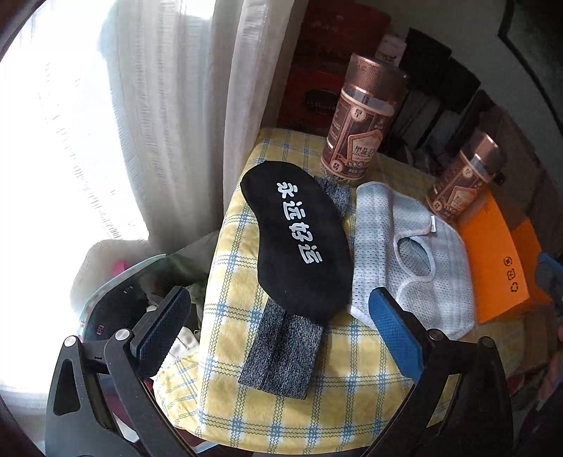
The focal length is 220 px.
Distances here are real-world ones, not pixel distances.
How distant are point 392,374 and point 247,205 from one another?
221mm

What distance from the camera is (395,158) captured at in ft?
2.233

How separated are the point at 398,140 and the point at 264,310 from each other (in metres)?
1.028

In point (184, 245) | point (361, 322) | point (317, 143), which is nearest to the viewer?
point (361, 322)

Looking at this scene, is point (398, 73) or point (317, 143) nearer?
point (398, 73)

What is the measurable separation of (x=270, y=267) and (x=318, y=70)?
48.6 centimetres

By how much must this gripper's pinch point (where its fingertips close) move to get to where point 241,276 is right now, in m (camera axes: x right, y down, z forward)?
(-0.032, 0.008, 0.050)

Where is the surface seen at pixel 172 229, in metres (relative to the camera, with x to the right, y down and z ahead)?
(-0.214, 0.005, 0.397)

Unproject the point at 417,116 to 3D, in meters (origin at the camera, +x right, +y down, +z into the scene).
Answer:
(0.665, -0.532, 0.796)

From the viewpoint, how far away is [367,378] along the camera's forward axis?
0.139 m

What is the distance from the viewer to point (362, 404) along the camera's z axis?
0.125 meters

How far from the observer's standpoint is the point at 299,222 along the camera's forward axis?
0.677 feet

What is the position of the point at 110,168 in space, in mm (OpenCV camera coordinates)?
(-210, -72, 202)

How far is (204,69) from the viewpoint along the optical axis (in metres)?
0.183

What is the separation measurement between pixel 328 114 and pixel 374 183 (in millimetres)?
349

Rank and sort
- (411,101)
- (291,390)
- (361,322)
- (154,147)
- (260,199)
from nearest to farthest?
(291,390) < (361,322) < (260,199) < (154,147) < (411,101)

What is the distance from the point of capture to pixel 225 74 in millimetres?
211

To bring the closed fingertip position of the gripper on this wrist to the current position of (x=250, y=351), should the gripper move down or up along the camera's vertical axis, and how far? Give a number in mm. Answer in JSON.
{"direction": "down", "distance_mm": 55}

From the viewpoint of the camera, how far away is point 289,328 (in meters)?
0.157

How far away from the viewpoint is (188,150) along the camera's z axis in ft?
0.873

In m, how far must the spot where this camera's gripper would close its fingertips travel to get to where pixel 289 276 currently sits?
0.035

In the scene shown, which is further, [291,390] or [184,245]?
[184,245]

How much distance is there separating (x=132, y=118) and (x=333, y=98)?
1.503 ft

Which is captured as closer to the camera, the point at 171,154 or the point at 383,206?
the point at 383,206

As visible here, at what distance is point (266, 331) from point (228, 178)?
252 mm

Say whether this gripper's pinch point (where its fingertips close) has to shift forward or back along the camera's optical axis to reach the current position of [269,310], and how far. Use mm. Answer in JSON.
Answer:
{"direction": "forward", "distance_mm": 28}

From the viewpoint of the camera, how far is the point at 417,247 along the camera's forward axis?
0.745ft
